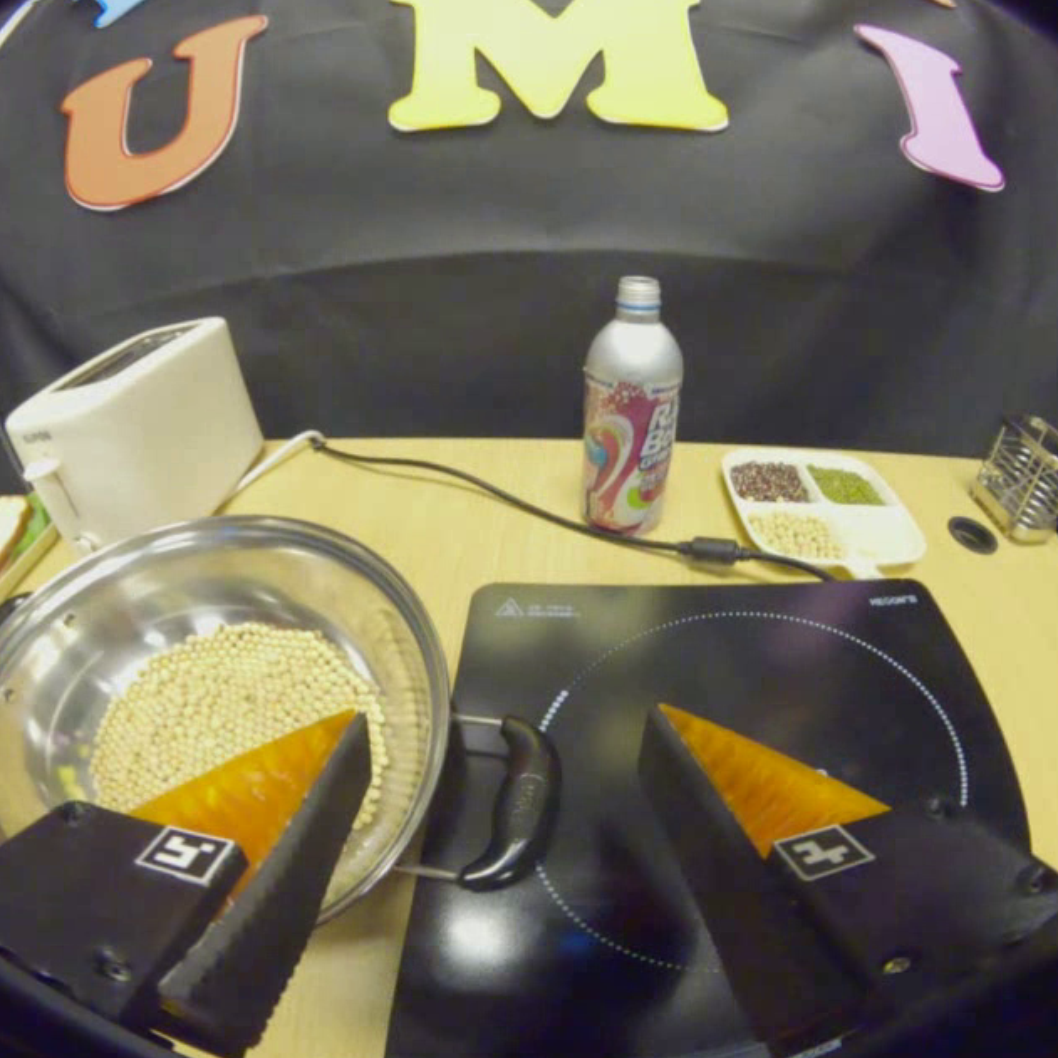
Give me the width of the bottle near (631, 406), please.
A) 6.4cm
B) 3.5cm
A
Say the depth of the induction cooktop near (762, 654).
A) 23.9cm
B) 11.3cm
A
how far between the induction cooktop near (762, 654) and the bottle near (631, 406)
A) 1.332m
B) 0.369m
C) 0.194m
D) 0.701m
C
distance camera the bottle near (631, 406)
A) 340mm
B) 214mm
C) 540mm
A
